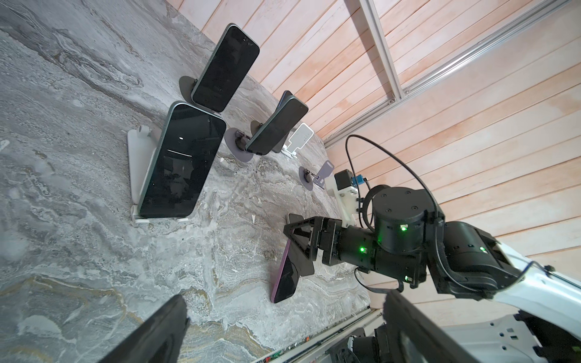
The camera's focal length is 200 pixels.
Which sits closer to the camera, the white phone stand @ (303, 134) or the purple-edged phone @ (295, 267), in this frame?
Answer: Closer: the purple-edged phone
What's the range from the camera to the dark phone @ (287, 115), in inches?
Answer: Close to 16.1 inches.
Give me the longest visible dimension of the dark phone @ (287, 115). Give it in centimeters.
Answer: 14.7 centimeters end to end.
